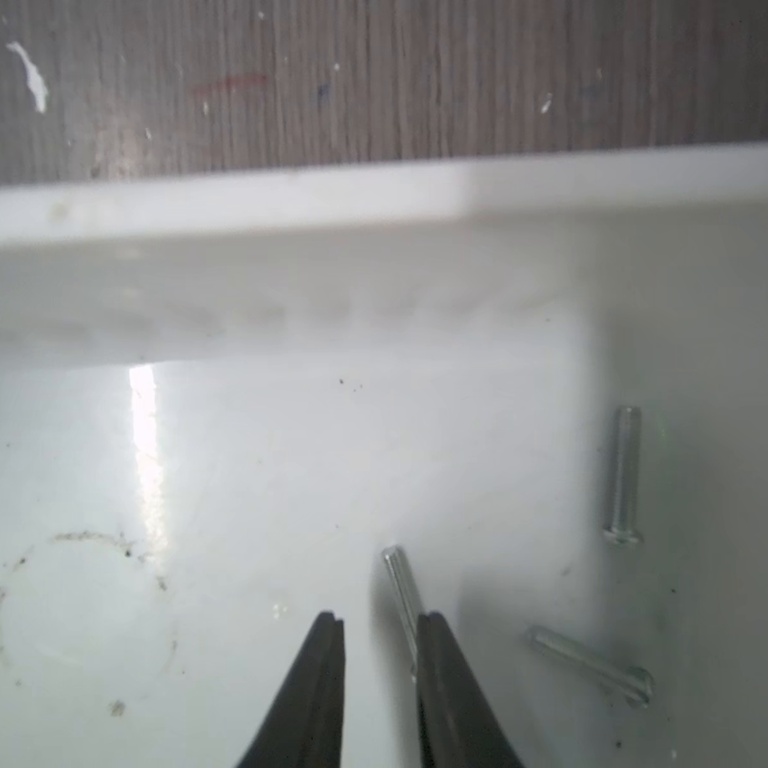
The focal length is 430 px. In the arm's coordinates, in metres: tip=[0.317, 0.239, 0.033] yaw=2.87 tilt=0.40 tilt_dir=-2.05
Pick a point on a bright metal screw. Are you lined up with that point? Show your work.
Bright metal screw: at (622, 532)
Going straight down, the gripper lands at: (387, 587)
Offset right in the picture ~ 0.062 m
Offset up in the picture ~ 0.014 m
Picture right, in the arm's axes = (cos(yaw), sin(yaw)) = (cos(2.87), sin(2.87)) = (-0.963, 0.268)
Picture up, in the arm's axes = (-sin(yaw), cos(yaw)) = (-0.268, -0.963)
Move = offset right * picture right + offset up * picture up = 0.062 * (-0.963, 0.268) + 0.014 * (-0.268, -0.963) = (-0.063, 0.003) m
Target = tip + move = (0.317, 0.239) + (-0.063, 0.003) = (0.254, 0.242) m
Length of the move = sqrt((-0.063)**2 + 0.003**2) = 0.063 m
Lined up (within 0.02 m)? 0.063 >= 0.02, so no
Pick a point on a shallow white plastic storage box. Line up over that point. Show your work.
Shallow white plastic storage box: at (139, 401)
Going straight down, the gripper lands at: (387, 587)
Offset right in the picture ~ -0.062 m
Offset up in the picture ~ 0.046 m
Picture right, in the arm's axes = (cos(yaw), sin(yaw)) = (cos(2.87), sin(2.87)) = (-0.963, 0.268)
Picture up, in the arm's axes = (-sin(yaw), cos(yaw)) = (-0.268, -0.963)
Move = offset right * picture right + offset up * picture up = -0.062 * (-0.963, 0.268) + 0.046 * (-0.268, -0.963) = (0.047, -0.061) m
Target = tip + move = (0.317, 0.239) + (0.047, -0.061) = (0.364, 0.178) m
Length of the move = sqrt(0.047**2 + (-0.061)**2) = 0.077 m
Lined up before moving (within 0.02 m)? 0.077 >= 0.02, so no
